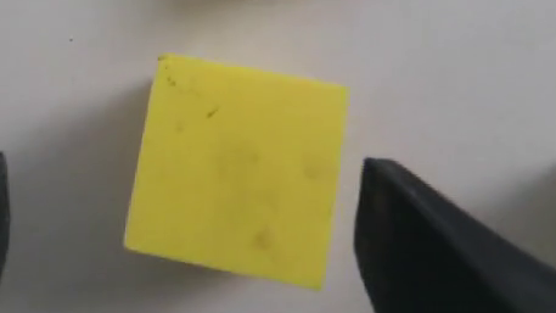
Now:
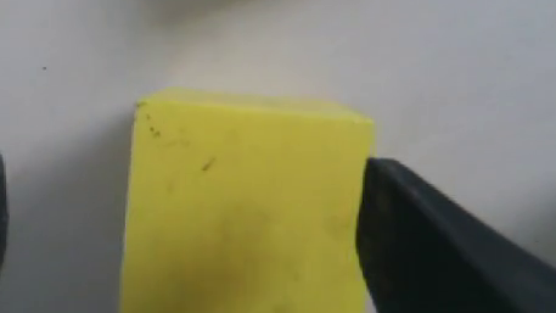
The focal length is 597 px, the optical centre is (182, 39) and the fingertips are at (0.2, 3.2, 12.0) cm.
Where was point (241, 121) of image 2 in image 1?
[243, 78]
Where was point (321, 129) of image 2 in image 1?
[307, 91]
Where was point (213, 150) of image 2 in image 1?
[218, 101]
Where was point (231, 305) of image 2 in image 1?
[221, 229]
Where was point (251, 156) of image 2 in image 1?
[248, 108]
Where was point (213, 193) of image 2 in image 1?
[215, 135]
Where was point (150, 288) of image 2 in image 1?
[154, 209]
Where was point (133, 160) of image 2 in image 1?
[150, 102]
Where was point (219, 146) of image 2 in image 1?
[223, 98]
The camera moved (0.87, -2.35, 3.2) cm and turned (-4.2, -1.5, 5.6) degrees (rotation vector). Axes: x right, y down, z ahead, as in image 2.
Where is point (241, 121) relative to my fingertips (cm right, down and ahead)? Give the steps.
Match in image 1: (243, 78)
Lens distortion: small
Without the rotation = (243, 78) rotated by (4.2, 1.5, -5.6) degrees = (260, 27)
Disparity in y = 27 - 121 = -94 px
Pixels from centre = 27 - 39 = -12 px
Depth = (focal length * move down - pixels from centre * move ahead) / disparity = (597 * (-2.35) - (-12) * 3.2) / (-94) = (-1402.95 - (-38.4)) / (-94) = -1364.55 / (-94) = 14.5 cm
Right of the camera = (x - centre x) * depth / focal length = (241 - 182) * 14.5 / 597 = 1.4 cm
Down from the camera = (y - centre y) * depth / focal length = (121 - 39) * 14.5 / 597 = 2.0 cm
Offset = (right, down, depth) - fingertips = (1.4, 2.0, 14.5) - (0.2, 3.2, 12.0) = (1.2, -1.2, 2.5) cm
Between the fingers? no
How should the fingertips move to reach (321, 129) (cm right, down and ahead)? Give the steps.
Match in image 1: (307, 91)
Lens distortion: small
Without the rotation = (307, 91) rotated by (4.2, 1.5, -5.6) degrees = (325, 34)
Disparity in y = 34 - 129 = -95 px
Pixels from centre = 34 - 39 = -5 px
Depth = (focal length * move down - pixels from centre * move ahead) / disparity = (597 * (-2.35) - (-5) * 3.2) / (-95) = (-1402.95 - (-16)) / (-95) = -1386.95 / (-95) = 14.6 cm
Right of the camera = (x - centre x) * depth / focal length = (321 - 182) * 14.6 / 597 = 3.4 cm
Down from the camera = (y - centre y) * depth / focal length = (129 - 39) * 14.6 / 597 = 2.2 cm
Offset = (right, down, depth) - fingertips = (3.4, 2.2, 14.6) - (0.2, 3.2, 12.0) = (3.2, -1.0, 2.6) cm
Between the fingers? no
